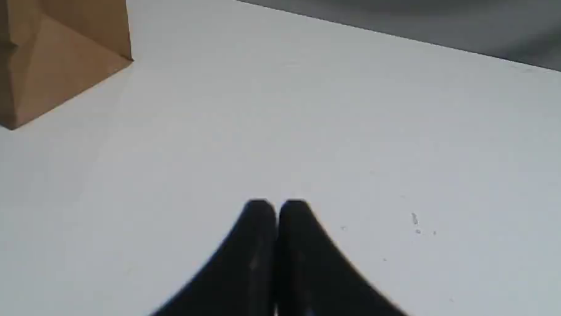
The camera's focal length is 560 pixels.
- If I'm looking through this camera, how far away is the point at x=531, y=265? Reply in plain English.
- The camera is separated from the point at x=531, y=265 by 0.398 metres.
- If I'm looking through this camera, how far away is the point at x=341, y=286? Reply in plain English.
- The camera is separated from the point at x=341, y=286 by 0.082 metres.
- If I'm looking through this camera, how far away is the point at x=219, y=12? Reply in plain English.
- The camera is separated from the point at x=219, y=12 by 0.683 metres.
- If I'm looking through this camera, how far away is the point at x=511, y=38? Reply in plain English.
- The camera is separated from the point at x=511, y=38 by 1.229 metres.
